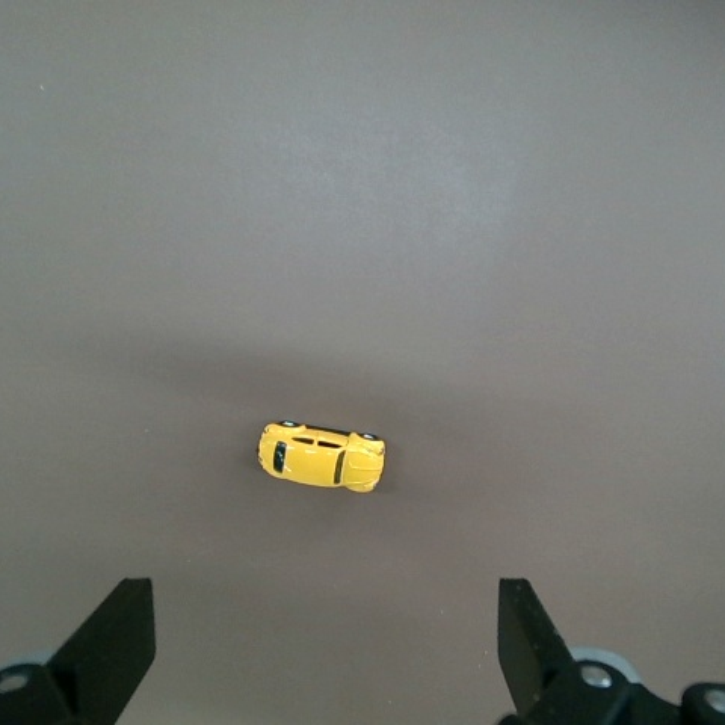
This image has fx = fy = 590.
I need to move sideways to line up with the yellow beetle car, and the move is 4 cm left.
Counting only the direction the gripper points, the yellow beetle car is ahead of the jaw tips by 31 cm.
